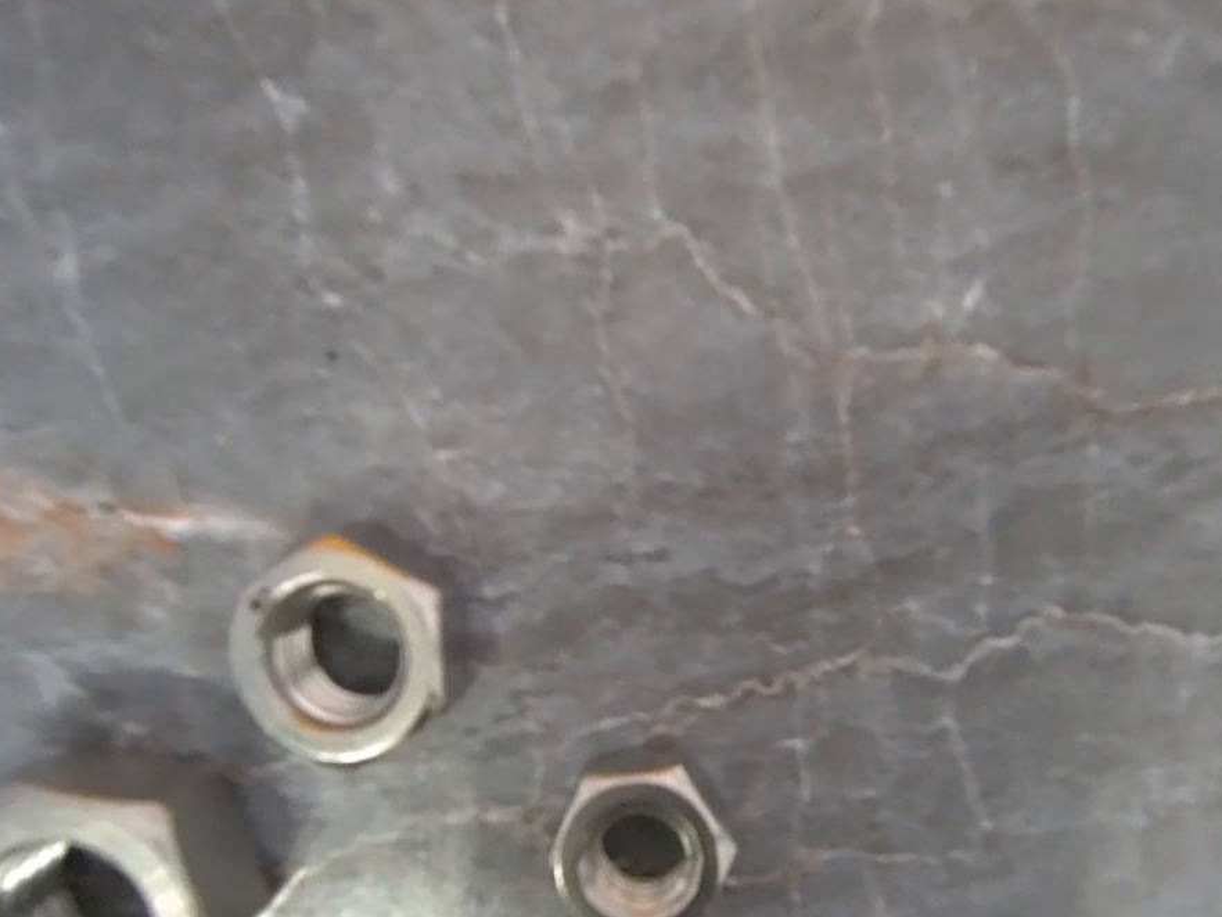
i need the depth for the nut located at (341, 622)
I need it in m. 0.090 m
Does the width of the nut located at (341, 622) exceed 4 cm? No
